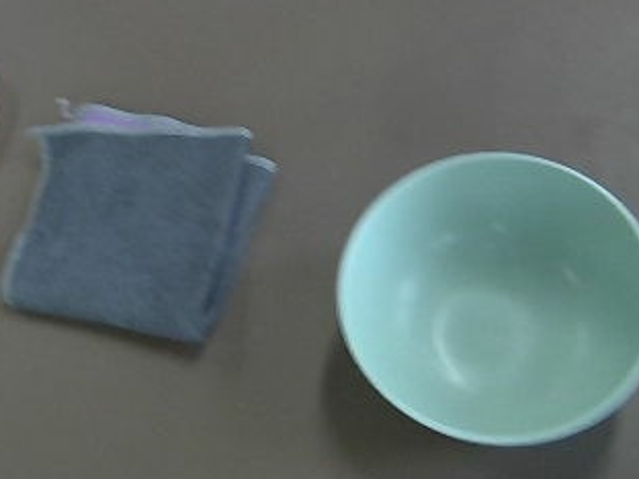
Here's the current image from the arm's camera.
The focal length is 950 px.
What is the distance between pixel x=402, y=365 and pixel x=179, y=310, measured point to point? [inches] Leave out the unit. 4.7
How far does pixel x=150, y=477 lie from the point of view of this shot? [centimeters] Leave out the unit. 46.2
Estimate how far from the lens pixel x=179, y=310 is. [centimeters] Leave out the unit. 48.5
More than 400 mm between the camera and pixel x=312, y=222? yes
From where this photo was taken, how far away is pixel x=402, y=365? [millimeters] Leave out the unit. 444
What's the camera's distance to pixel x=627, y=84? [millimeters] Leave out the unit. 515
